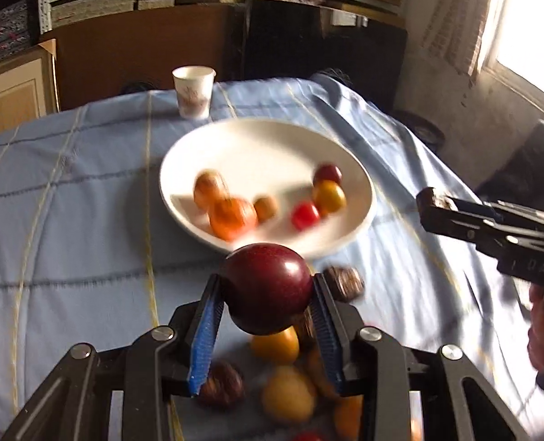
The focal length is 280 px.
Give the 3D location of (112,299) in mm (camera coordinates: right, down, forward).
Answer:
(-146, 74, 219)

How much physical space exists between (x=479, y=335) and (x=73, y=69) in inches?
58.30

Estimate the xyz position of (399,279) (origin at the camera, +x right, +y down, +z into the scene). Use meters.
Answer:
(0.143, 0.066, 0.284)

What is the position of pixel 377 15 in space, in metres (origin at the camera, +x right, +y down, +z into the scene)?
(0.600, -1.141, 1.161)

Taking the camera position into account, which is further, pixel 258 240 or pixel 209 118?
pixel 209 118

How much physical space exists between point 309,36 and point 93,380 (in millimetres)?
1396

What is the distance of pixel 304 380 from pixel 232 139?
1.074 feet

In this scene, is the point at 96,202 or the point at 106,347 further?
the point at 96,202

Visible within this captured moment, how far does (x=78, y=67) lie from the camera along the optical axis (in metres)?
0.850

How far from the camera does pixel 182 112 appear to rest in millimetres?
448

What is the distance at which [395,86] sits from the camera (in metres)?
1.424

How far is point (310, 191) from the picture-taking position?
354 millimetres

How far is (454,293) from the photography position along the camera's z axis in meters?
0.263

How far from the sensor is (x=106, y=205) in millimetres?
294

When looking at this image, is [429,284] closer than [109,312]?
No

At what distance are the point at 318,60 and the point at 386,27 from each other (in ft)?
1.562

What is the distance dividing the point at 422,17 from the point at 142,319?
183.1cm

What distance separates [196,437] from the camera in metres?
0.156

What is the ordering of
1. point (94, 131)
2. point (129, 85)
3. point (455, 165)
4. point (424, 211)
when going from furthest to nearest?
point (455, 165), point (129, 85), point (94, 131), point (424, 211)

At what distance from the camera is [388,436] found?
1.56 inches

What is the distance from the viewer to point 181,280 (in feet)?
0.811

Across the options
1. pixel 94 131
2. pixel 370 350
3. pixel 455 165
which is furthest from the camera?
pixel 455 165

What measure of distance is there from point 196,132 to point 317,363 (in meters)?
0.317
